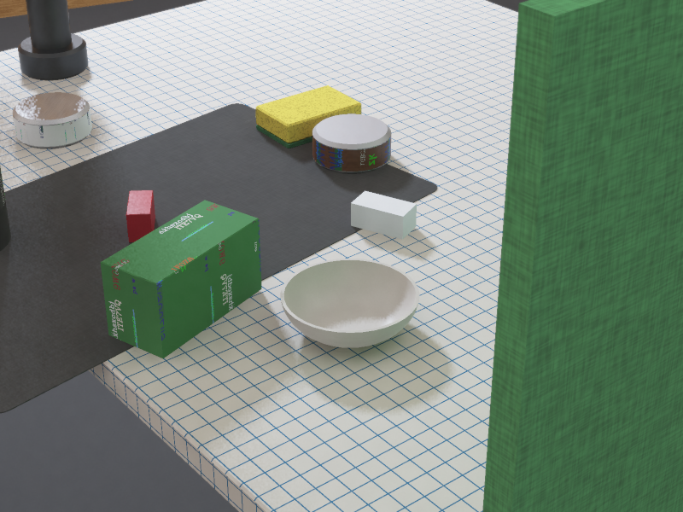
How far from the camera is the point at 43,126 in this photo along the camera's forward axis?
1.38 meters

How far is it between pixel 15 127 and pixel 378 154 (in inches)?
16.06

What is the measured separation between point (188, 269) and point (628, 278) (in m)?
0.50

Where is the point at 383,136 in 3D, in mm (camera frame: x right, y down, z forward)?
(45, -126, 1341)

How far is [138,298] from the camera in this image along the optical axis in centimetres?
103.3

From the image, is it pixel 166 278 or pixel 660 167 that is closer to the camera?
pixel 660 167

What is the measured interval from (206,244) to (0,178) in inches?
9.72

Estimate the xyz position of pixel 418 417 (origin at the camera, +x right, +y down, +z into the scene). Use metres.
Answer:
(0.060, 0.126, 0.983)

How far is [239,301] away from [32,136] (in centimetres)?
40.7

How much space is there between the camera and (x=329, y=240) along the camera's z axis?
1221 millimetres

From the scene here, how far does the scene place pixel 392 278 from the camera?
43.77 inches

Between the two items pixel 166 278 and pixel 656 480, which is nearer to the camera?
pixel 656 480

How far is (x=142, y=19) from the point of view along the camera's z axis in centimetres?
175.7

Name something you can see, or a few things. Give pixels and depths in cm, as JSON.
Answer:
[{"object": "can", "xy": [352, 143], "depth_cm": 132.6}, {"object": "sponge", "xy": [302, 114], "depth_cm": 140.4}]

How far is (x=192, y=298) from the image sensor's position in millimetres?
1058

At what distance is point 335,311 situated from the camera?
1.11 metres

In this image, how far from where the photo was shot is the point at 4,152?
4.570ft
